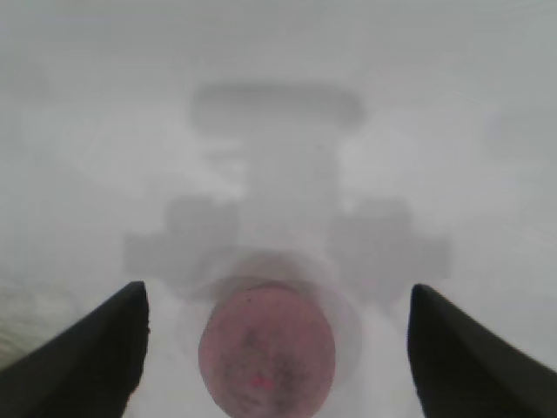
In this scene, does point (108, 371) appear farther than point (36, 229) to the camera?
No

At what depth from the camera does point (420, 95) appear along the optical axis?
20.3 centimetres

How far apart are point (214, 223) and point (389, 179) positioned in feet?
0.284

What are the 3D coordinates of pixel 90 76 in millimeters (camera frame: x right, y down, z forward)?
(-95, -62, 225)

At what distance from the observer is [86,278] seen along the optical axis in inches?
9.30

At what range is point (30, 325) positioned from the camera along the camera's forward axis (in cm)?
24.7

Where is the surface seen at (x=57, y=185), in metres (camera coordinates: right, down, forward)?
(-0.116, -0.007, 0.232)

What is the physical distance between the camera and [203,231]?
221 mm

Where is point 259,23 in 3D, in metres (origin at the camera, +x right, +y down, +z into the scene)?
(-0.010, -0.082, 0.210)

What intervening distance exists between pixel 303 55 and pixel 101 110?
0.341 feet

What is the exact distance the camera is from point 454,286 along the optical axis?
0.208 meters

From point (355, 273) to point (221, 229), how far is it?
0.224 ft

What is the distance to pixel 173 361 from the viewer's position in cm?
23.1

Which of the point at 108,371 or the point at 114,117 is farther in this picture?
the point at 114,117

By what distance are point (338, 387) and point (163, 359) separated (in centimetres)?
9.1

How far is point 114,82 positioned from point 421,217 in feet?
0.533

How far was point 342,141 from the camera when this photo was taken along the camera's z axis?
8.19 inches

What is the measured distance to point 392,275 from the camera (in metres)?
0.211

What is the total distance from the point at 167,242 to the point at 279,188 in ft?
0.208

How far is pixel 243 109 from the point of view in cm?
21.4

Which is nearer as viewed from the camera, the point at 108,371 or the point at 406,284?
the point at 108,371
